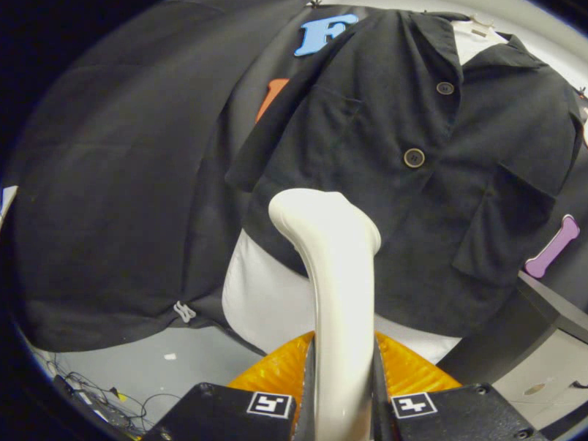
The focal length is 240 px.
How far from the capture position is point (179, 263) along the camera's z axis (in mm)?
1082

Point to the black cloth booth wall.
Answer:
(115, 192)

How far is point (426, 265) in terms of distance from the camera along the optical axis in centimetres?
22.8

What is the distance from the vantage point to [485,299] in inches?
7.72

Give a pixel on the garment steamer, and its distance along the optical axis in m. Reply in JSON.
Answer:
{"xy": [334, 295], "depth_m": 0.122}

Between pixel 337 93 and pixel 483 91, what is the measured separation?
197mm

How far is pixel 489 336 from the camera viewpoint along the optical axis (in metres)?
0.184

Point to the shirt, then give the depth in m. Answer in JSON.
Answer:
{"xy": [400, 192], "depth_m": 0.233}

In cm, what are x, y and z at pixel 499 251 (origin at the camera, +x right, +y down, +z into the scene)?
(22.7, 3.5, 18.7)

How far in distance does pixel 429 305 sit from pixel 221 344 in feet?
4.426

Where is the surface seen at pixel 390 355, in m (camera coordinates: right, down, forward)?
(0.045, 0.079, 0.094)

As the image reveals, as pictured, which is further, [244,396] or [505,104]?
[505,104]

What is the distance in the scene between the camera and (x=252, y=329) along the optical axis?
31.4 centimetres

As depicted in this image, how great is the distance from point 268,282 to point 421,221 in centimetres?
20.7

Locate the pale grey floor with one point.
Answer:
(166, 364)

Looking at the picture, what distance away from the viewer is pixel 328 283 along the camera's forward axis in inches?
5.03

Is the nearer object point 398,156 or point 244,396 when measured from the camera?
point 244,396

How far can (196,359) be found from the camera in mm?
1009

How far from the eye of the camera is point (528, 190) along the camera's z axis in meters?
0.167

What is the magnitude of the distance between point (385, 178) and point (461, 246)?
4.86 inches
